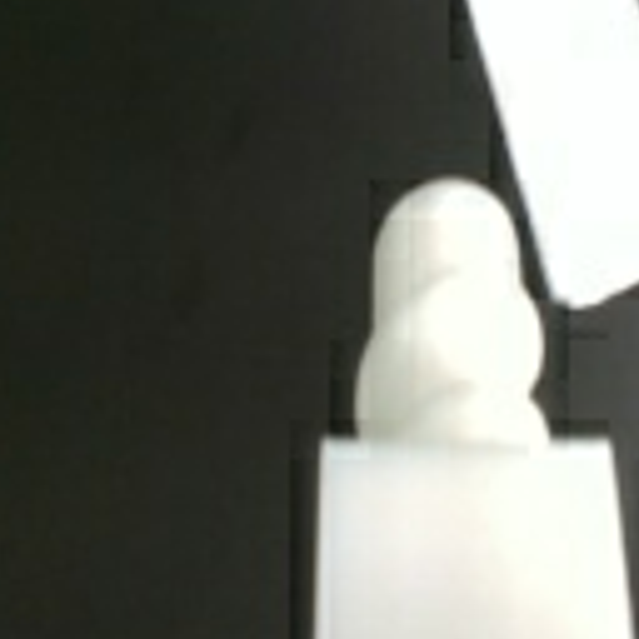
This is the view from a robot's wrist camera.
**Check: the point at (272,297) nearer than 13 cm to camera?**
no

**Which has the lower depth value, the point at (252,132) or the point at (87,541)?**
point at (87,541)

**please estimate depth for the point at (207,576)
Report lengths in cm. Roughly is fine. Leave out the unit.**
19

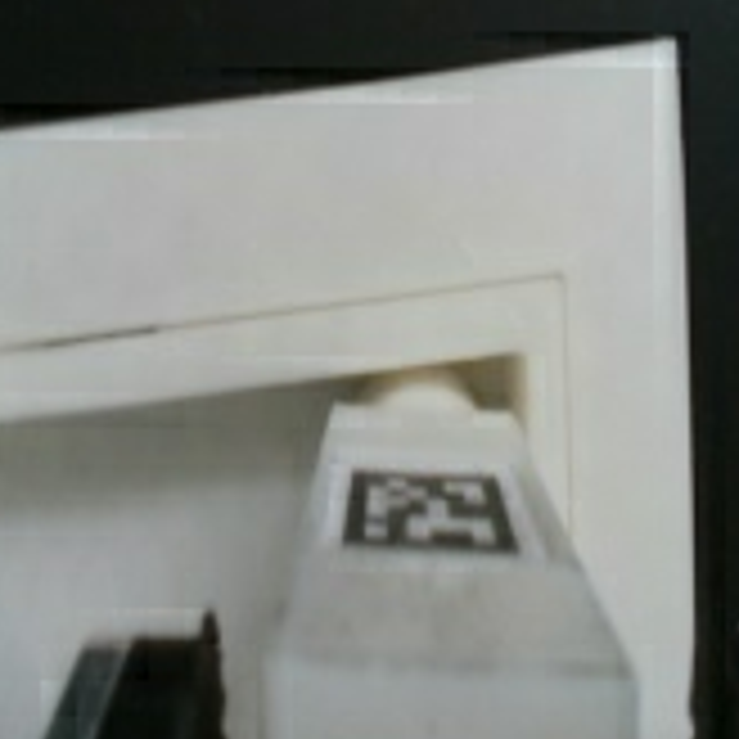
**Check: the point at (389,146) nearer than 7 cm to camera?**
no

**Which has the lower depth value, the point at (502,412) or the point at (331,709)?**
point at (331,709)

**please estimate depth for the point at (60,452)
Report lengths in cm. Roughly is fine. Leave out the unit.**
15

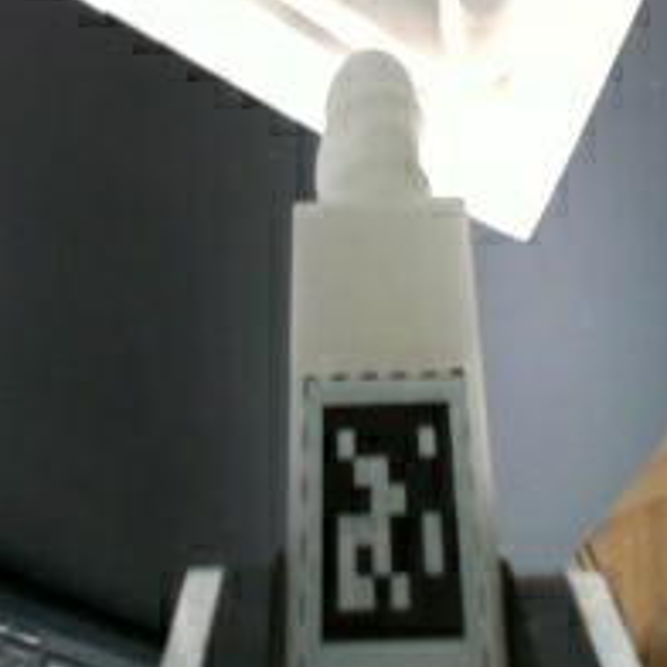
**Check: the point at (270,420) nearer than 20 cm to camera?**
no

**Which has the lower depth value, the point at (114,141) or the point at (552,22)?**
point at (552,22)

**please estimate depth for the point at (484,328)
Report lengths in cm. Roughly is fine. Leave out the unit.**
29

